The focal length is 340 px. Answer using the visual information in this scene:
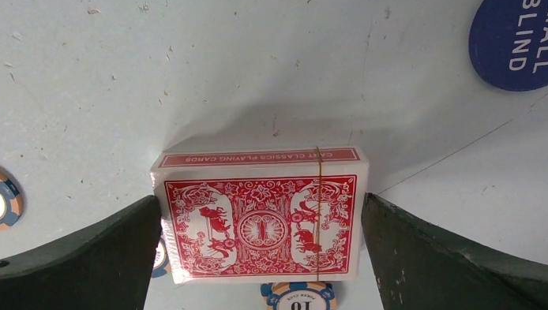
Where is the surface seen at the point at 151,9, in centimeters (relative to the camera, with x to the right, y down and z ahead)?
(-4.6, -5.5, 12.6)

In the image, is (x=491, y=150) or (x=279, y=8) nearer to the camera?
(x=279, y=8)

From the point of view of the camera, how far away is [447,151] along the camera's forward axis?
153 millimetres

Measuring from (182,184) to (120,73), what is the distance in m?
0.05

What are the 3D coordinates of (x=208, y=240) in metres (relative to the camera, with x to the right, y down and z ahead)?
(-0.030, 0.039, 0.150)

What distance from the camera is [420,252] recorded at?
0.09 m

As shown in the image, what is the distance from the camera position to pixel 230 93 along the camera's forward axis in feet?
0.46

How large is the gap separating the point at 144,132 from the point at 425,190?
132 mm

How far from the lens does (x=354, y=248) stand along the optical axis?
6.04 inches

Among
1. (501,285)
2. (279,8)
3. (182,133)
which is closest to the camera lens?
(501,285)

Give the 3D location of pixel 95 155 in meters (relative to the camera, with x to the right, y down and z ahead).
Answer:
(-0.082, 0.000, 0.153)

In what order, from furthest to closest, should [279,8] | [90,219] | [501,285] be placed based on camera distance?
[90,219], [279,8], [501,285]

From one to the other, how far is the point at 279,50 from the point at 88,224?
130mm

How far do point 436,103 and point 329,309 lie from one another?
0.12m

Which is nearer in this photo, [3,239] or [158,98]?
[158,98]

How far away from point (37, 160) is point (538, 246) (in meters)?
0.25

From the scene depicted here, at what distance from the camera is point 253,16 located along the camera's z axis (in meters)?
0.13

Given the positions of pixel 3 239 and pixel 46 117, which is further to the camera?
pixel 3 239

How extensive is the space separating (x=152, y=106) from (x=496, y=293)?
0.13 metres

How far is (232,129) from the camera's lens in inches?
5.82

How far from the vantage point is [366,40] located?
132 mm

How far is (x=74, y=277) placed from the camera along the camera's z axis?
0.250ft

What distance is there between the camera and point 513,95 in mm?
142
